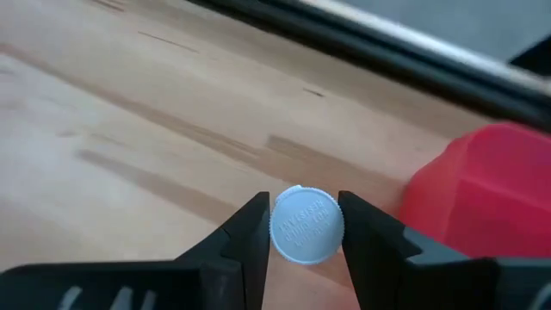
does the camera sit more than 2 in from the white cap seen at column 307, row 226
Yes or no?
Yes
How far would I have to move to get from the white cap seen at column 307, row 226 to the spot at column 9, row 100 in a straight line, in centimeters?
23.8
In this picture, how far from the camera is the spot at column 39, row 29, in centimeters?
20.9
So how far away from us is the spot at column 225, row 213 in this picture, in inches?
7.2
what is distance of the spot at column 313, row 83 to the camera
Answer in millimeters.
198
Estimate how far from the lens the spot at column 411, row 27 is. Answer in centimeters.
20.3
